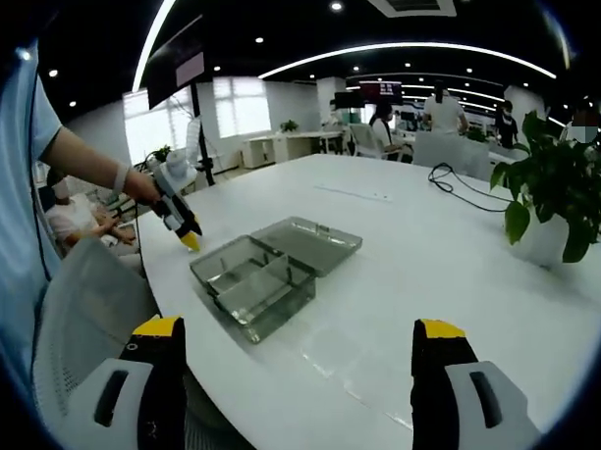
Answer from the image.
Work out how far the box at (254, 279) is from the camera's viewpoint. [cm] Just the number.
25.0
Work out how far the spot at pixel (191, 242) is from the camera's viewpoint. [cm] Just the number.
37.6
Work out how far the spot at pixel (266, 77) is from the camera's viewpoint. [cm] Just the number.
469.6
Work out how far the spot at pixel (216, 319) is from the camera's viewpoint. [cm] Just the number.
24.5
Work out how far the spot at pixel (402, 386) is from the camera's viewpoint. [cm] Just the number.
14.0
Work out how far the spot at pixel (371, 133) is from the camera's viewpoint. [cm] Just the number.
191.0
